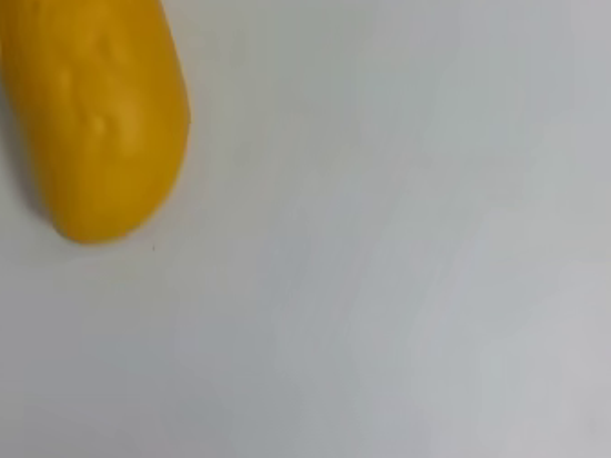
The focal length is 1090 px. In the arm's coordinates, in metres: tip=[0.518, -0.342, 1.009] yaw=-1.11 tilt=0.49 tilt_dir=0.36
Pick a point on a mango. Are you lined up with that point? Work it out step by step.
Mango: pixel (86, 62)
Going straight down, the gripper lands at: (224, 260)
Offset right in the image ≈ -0.045 m
Offset up in the image ≈ 0.066 m
Image right, in the arm's axes = (cos(yaw), sin(yaw)) = (cos(-1.11), sin(-1.11)) = (0.445, -0.896)
Image up, in the arm's axes = (-sin(yaw), cos(yaw)) = (0.896, 0.445)
Move = offset right * image right + offset up * image up = -0.045 * (0.445, -0.896) + 0.066 * (0.896, 0.445) = (0.039, 0.070) m
New position = tip + move = (0.518, -0.342) + (0.039, 0.070) = (0.557, -0.272) m
Length of the move = sqrt(0.039^2 + 0.070^2) = 0.080 m
Lined up (within 0.02 m)? 0.080 >= 0.02, so no
